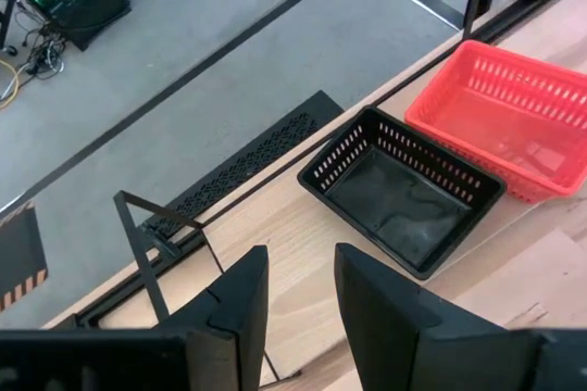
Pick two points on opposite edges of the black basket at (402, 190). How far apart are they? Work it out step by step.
Physical size ~ 11.9 cm
Edges: (360, 233), (434, 142)
Size in the image = sqrt((434 - 360)**2 + (233 - 142)**2) = 117 px
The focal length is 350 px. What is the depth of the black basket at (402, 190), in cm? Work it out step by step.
Depth = focal length * physical size / size in the image = 350 * 11.9 / 117 = 35.6 cm
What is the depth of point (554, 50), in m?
0.439
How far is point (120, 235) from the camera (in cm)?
162.5
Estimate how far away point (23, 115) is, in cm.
228.0
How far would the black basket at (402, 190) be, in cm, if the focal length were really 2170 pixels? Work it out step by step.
Depth = focal length * physical size / size in the image = 2170 * 11.9 / 117 = 220.7 cm
